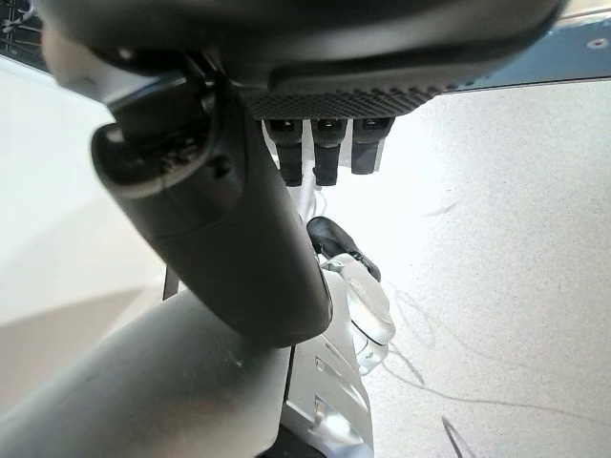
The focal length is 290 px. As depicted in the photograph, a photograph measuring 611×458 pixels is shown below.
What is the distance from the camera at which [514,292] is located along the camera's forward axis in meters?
0.61

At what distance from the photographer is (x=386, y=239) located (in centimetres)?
66.5

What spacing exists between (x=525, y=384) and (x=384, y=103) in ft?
2.63

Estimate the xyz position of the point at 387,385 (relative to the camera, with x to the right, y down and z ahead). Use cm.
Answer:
(19.1, 35.0, 67.2)

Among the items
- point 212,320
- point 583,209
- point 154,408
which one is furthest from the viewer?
point 583,209

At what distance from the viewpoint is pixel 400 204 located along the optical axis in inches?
25.78

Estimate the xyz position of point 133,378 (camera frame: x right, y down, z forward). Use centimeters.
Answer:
(-4.0, 3.2, 6.5)

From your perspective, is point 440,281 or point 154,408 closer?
point 154,408

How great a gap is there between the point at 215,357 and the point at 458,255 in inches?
26.05

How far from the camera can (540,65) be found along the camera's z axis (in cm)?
13.6

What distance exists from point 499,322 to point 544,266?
0.15m

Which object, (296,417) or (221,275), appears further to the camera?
(296,417)

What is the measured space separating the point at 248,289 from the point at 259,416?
0.119ft

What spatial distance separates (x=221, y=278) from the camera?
6.4 cm

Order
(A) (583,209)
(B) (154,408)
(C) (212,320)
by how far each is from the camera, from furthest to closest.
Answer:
(A) (583,209)
(C) (212,320)
(B) (154,408)

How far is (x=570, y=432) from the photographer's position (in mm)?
605

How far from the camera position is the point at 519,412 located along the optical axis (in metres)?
0.62

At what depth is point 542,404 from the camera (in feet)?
2.02

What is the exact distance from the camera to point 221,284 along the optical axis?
65 mm

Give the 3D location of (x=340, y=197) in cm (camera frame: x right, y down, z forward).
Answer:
(8.4, -9.7, 68.7)

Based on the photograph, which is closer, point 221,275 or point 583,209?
point 221,275

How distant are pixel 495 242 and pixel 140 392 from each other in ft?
2.33

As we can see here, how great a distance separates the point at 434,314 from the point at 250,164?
692 millimetres
